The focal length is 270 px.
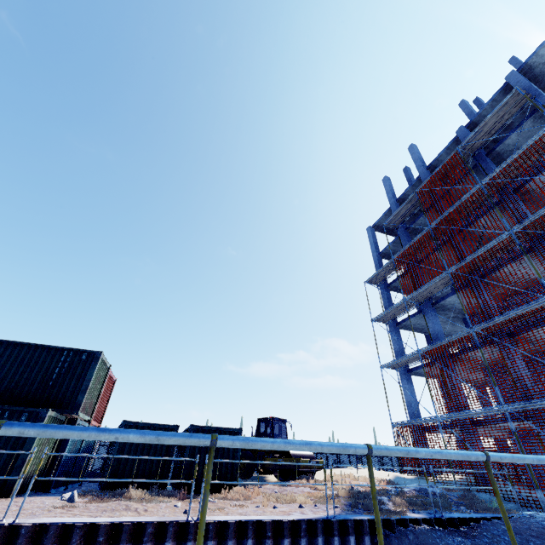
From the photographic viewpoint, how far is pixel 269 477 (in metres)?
16.5

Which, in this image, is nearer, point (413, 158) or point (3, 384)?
point (3, 384)

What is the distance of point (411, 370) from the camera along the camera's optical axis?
2144cm

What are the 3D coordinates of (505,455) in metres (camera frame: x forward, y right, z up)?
(1.27, 1.08, -0.85)

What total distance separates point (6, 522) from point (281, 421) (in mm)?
13696

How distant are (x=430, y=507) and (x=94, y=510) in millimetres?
11666

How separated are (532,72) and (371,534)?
2790 cm

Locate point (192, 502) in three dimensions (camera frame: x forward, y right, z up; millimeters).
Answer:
(9273, -2710, -7839)

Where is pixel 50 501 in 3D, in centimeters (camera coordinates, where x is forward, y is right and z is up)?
(837, -681, -705)

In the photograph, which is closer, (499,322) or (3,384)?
(3,384)

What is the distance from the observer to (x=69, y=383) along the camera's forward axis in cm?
1151

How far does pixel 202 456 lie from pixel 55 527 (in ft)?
21.8

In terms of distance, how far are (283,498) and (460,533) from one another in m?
5.70

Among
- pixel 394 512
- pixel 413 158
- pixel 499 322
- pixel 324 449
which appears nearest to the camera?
pixel 324 449

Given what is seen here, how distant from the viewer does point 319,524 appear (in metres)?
7.63

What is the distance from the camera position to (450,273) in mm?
17906

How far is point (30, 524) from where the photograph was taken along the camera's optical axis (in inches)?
241

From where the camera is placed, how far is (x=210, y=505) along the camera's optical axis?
9156mm

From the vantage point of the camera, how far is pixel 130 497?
347 inches

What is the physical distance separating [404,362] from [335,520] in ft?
49.5

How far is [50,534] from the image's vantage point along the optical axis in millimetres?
5918

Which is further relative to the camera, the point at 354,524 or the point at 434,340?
the point at 434,340

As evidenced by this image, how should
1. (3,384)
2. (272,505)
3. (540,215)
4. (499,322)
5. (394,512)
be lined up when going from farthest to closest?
1. (499,322)
2. (540,215)
3. (3,384)
4. (272,505)
5. (394,512)
